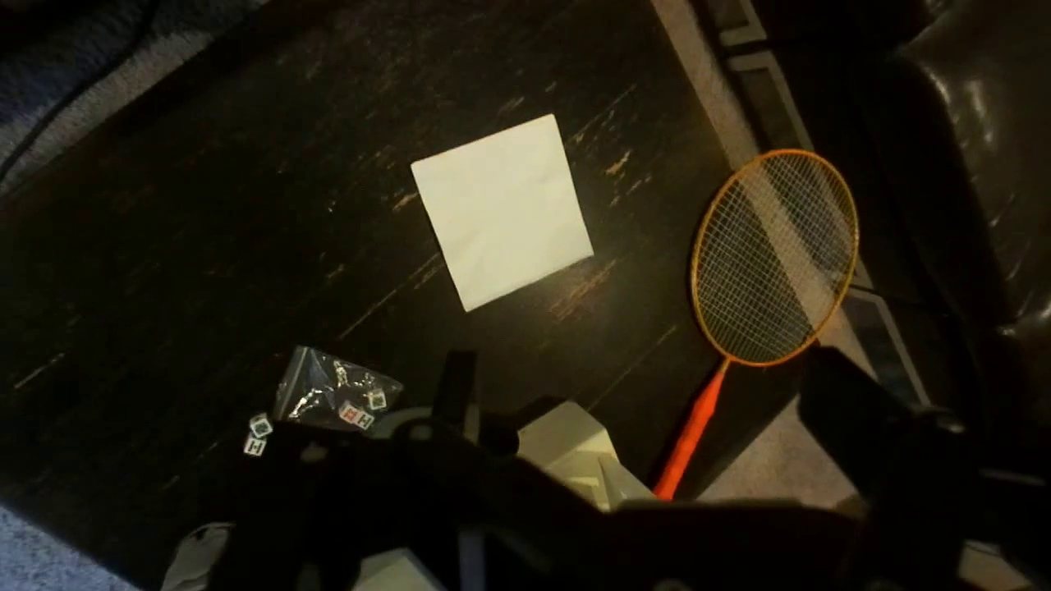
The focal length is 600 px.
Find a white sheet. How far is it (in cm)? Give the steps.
Pixel: (503, 212)
Edge pixels: (481, 139), (532, 283)
Span in the image = sqrt((532 - 481)^2 + (283 - 139)^2) = 153 px
Real span: about 16.9 cm
Distance = focal length * real span / span in the image = 600 * 16.9 / 153 = 66.3 cm
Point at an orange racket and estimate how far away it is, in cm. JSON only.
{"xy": [767, 262], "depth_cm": 80.1}
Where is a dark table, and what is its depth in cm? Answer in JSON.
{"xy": [271, 247], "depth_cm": 58.0}
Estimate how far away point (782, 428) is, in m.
1.472
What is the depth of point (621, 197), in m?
0.711
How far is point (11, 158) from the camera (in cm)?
82.1
